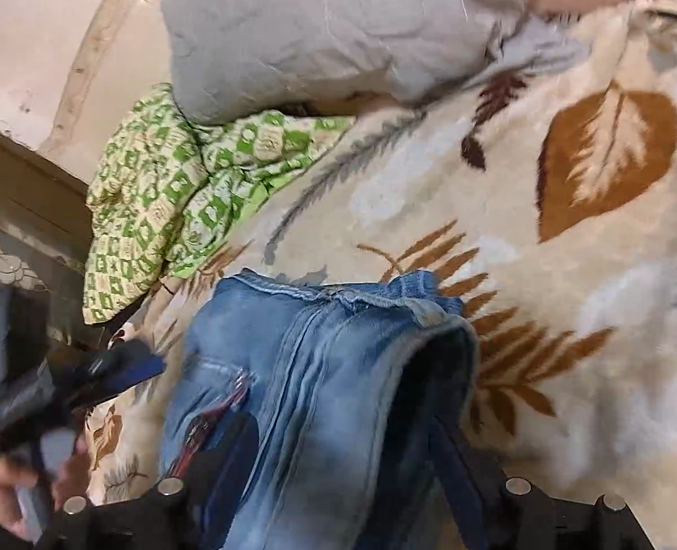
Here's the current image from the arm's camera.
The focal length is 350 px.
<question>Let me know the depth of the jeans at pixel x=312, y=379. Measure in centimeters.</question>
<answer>14.7 cm</answer>
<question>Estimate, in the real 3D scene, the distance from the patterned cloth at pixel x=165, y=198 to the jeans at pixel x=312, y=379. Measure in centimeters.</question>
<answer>42.0 cm</answer>
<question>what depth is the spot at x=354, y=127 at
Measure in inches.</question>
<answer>15.2 in</answer>
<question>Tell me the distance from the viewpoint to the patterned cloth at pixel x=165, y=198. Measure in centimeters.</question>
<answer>45.3 cm</answer>
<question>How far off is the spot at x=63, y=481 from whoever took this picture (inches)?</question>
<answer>6.0 in</answer>
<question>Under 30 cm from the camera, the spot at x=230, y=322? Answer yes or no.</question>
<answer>yes</answer>
